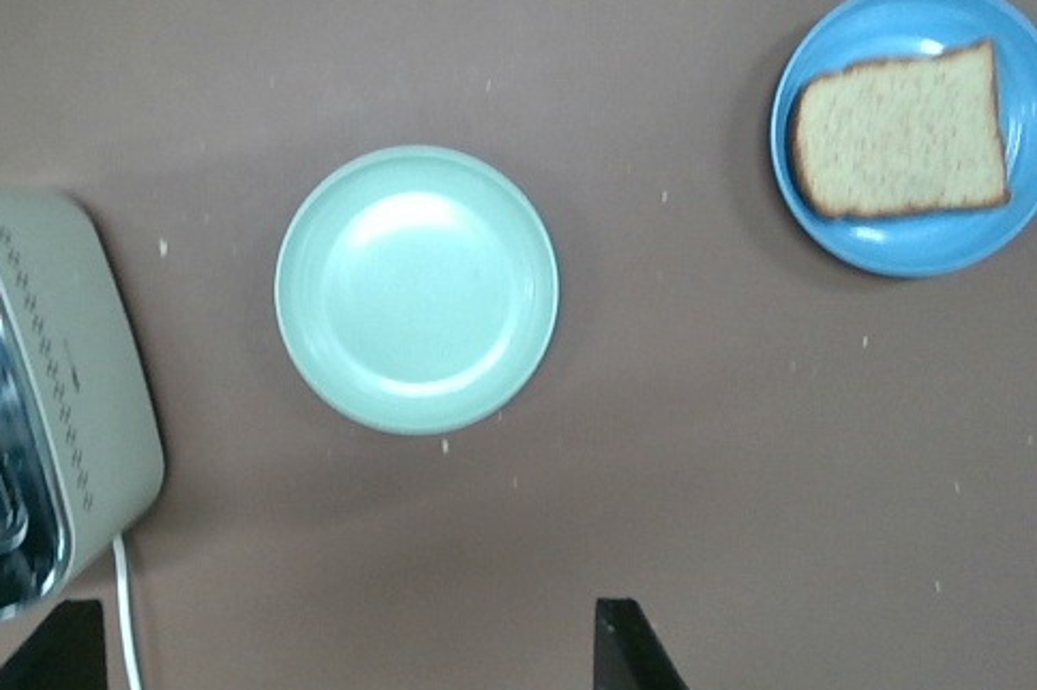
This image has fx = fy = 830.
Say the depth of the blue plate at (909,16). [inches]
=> I'd estimate 22.4 inches.
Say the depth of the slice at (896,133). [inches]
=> I'd estimate 22.0 inches.
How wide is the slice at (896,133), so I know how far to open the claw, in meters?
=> That'd be about 0.137 meters.
